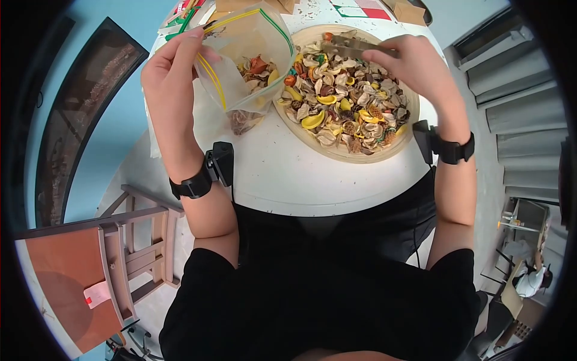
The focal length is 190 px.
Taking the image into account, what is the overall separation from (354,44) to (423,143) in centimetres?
22.4

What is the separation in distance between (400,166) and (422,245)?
26.2 cm

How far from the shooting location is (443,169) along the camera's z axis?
0.212 m

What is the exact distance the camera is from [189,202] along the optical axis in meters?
0.256

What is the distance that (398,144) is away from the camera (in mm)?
287

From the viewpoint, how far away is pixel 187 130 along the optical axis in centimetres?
16.4

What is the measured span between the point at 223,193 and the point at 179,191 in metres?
0.088

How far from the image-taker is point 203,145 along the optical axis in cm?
30.8

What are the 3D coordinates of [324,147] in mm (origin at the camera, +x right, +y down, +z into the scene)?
(51, -55, 283)

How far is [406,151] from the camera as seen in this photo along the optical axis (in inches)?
12.97

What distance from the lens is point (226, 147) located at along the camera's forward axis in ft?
0.740

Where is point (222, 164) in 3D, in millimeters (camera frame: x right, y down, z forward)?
(-93, -24, 233)

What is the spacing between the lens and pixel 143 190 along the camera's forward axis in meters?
0.884

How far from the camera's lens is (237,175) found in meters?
0.322

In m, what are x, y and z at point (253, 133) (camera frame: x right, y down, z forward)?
(-0.069, -0.088, 0.318)

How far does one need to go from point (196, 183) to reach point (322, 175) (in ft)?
0.689
